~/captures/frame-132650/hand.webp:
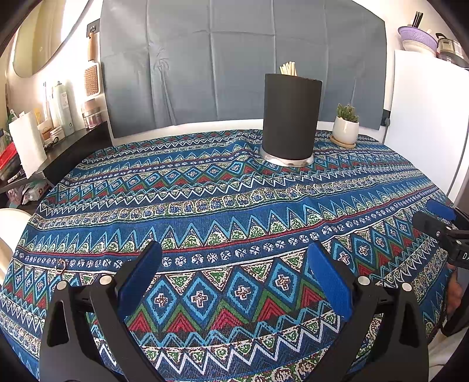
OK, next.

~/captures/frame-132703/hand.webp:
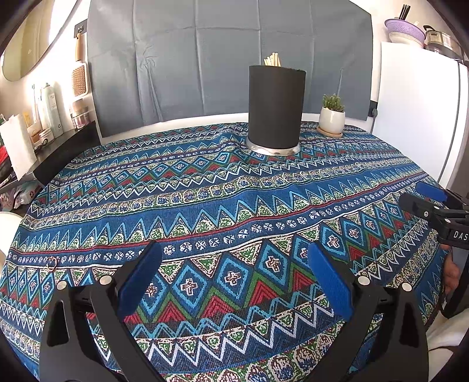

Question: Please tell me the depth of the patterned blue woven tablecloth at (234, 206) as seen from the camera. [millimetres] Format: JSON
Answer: {"answer_mm": 215}

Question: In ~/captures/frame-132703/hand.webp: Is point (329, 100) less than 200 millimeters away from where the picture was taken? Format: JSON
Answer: {"answer": false}

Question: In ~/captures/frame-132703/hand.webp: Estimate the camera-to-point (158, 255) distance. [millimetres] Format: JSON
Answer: {"answer_mm": 97}

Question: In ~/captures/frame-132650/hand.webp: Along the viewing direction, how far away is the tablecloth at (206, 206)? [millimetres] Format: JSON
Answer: {"answer_mm": 231}

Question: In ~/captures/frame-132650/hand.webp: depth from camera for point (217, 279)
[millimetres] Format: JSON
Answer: {"answer_mm": 150}

